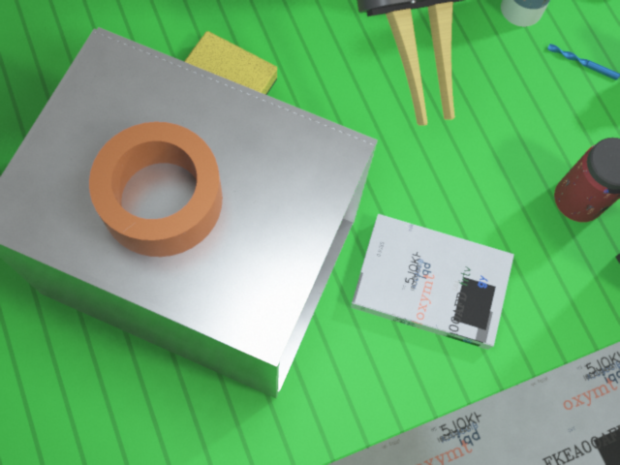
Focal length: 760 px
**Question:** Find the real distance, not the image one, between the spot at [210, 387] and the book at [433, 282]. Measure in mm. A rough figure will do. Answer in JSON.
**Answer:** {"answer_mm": 293}

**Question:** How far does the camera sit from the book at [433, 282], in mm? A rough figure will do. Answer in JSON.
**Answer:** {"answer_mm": 919}

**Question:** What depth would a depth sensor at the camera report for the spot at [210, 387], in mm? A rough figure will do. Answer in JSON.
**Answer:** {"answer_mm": 889}

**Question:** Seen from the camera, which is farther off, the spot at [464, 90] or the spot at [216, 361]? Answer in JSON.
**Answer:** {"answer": "spot at [464, 90]"}

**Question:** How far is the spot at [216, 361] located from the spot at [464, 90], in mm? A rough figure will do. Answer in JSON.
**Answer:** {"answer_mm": 507}

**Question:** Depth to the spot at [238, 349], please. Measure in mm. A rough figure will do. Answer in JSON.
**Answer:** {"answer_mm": 678}

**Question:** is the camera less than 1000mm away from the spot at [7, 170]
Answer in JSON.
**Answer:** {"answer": true}

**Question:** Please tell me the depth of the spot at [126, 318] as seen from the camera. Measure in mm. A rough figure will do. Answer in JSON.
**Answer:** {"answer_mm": 799}

